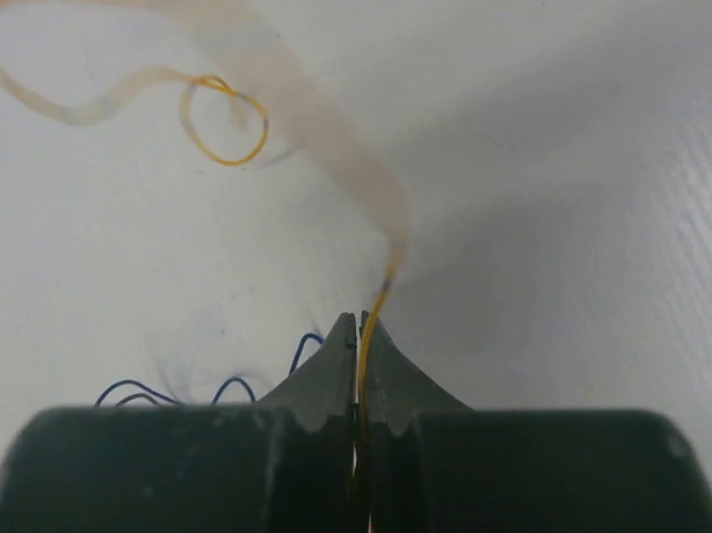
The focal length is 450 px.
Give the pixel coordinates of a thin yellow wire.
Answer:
(364, 343)

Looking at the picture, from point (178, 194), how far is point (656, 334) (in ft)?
0.62

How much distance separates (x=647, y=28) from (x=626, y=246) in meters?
0.06

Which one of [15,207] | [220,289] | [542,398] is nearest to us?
[542,398]

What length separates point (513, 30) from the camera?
12.9cm

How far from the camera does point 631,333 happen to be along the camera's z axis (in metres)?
0.13

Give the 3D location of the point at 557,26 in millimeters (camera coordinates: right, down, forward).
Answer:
(56, -67, 124)

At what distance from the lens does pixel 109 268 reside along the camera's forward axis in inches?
9.21

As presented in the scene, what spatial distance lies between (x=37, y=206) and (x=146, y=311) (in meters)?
0.10

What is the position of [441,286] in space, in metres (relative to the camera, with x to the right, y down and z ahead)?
(0.028, 0.007, 0.151)

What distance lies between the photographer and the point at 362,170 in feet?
0.52

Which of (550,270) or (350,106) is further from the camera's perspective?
(350,106)

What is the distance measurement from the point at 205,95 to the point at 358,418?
0.498ft

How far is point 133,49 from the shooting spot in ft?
0.67

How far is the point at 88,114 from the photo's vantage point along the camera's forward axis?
225mm

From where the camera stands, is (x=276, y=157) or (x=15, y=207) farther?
(x=15, y=207)

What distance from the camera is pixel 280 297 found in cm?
18.4

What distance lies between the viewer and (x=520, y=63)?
130 mm
